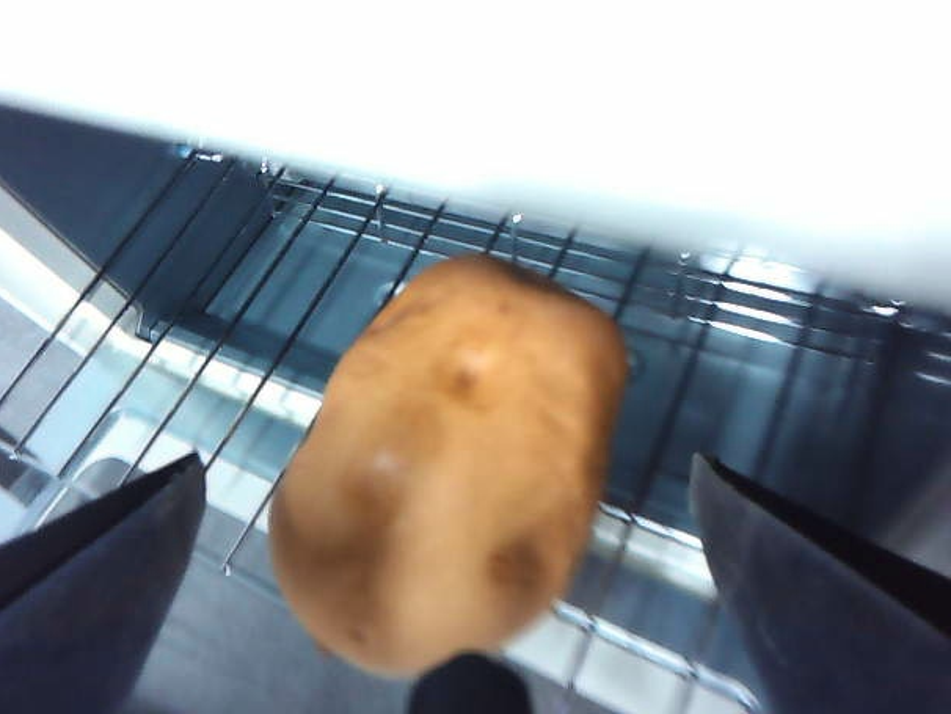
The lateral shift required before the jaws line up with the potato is 0.002 m to the left.
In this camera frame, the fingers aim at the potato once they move up.
